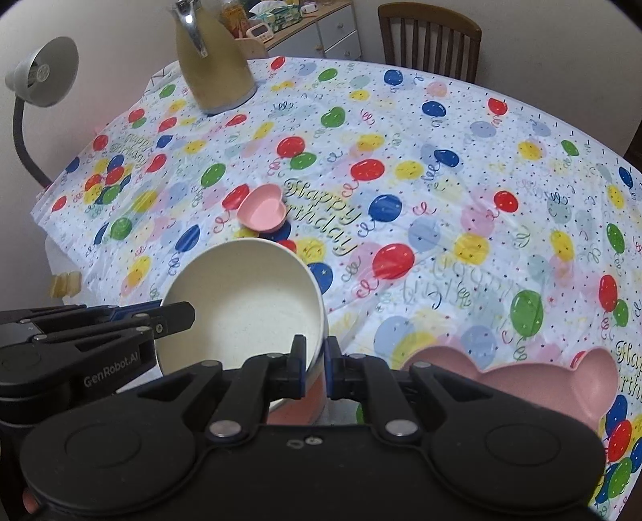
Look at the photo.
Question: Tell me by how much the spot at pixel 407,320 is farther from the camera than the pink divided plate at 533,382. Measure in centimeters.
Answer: around 9.7 centimeters

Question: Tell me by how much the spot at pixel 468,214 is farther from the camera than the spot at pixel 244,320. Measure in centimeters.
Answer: around 13.5 centimeters

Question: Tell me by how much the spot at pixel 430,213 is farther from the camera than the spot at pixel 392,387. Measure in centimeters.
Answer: around 25.7 centimeters

